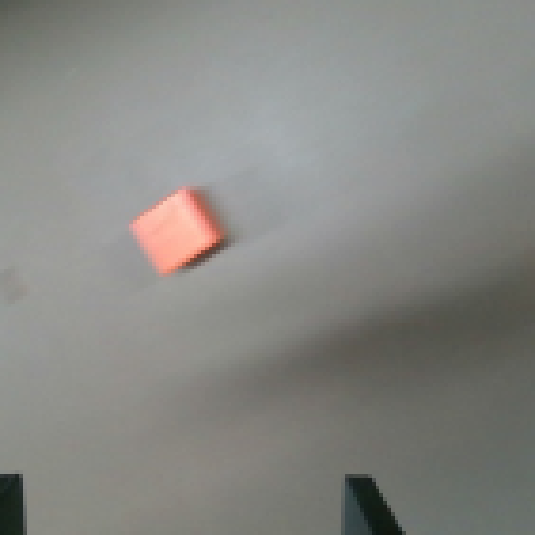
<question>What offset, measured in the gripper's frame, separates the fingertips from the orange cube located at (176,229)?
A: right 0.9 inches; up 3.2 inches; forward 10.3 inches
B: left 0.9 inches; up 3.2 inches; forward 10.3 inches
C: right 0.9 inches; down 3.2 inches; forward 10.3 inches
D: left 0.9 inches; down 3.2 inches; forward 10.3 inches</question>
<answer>B</answer>
